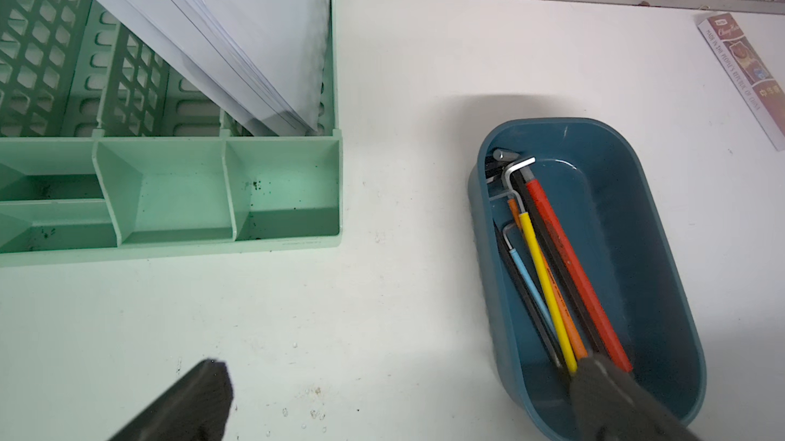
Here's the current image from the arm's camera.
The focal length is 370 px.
Robot, is the blue storage box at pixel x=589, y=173 under 900 mm from your finger tips? -> yep
